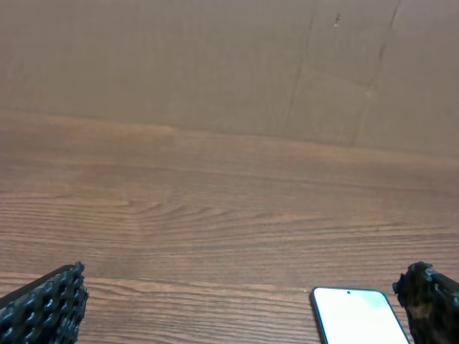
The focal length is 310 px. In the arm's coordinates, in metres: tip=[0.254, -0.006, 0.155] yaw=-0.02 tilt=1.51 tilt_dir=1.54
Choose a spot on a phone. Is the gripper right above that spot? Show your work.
Phone: at (353, 311)
Going straight down, the gripper lands: below the image
Error right in the image ≈ 0.138 m
Error up in the image ≈ 0.121 m
Image right, in the arm's axes = (cos(yaw), sin(yaw)) = (cos(-0.02), sin(-0.02)) = (1.000, -0.020)
Image up, in the arm's axes = (-sin(yaw), cos(yaw)) = (0.020, 1.000)
Move = error right · image right + error up · image up = 0.138 · (1.000, -0.020) + 0.121 · (0.020, 1.000) = (0.140, 0.118) m
Target = tip + move = (0.254, -0.006) + (0.140, 0.118) = (0.394, 0.112) m
Distance to move = √(0.140² + 0.118²) = 0.183 m
Lined up (within 0.02 m)? 0.183 ≥ 0.02, so no
